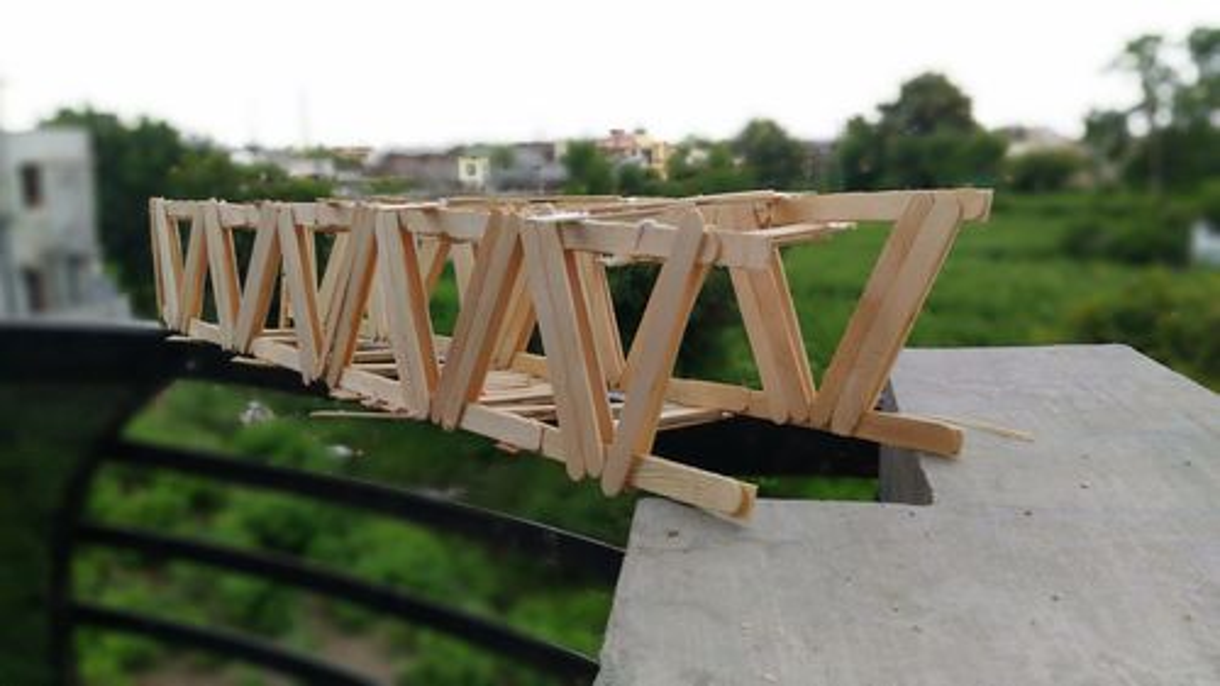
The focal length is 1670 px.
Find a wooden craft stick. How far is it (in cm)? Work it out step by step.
Position in the image: (657, 352)
Edges: (613, 494), (696, 213)
Size in pixels = √((696 − 613)² + (494 − 213)²) = 293 px
Real size ≈ 11.8 cm
Depth = focal length × real size / size in pixels = 1670 × 11.8 / 293 = 67.3 cm
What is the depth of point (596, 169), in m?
0.951
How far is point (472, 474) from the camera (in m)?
0.820
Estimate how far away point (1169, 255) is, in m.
0.696
